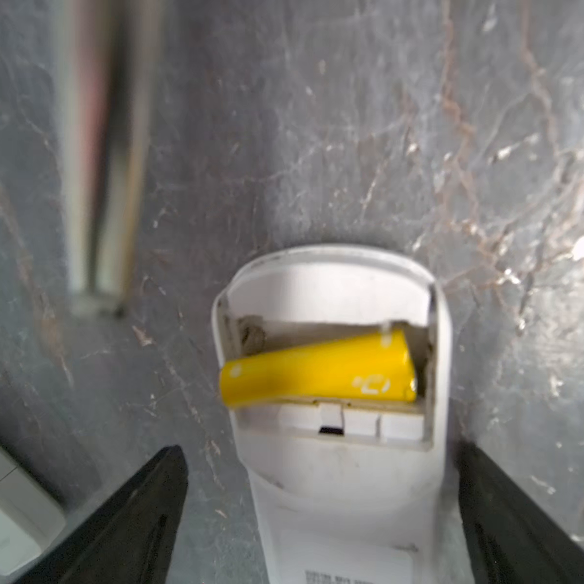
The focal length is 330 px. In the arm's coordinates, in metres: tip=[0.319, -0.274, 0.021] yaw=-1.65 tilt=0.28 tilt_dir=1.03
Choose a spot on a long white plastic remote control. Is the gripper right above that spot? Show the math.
Long white plastic remote control: pixel (19, 514)
Spot straight below the gripper: (326, 436)
Gap right in the picture ≈ -0.134 m
Gap up in the picture ≈ -0.058 m
Picture right, in the arm's axes = (cos(yaw), sin(yaw)) = (cos(-1.65), sin(-1.65)) = (-0.079, -0.997)
Picture up, in the arm's axes = (-sin(yaw), cos(yaw)) = (0.997, -0.079)
Move = gap right * picture right + gap up * picture up = -0.134 * (-0.079, -0.997) + (-0.058) * (0.997, -0.079) = (-0.047, 0.138) m
New position = tip + move = (0.319, -0.274) + (-0.047, 0.138) = (0.272, -0.136) m
Length of the move = sqrt((-0.047)^2 + 0.138^2) = 0.146 m
Lined up (within 0.02 m)? 0.146 >= 0.02, so no
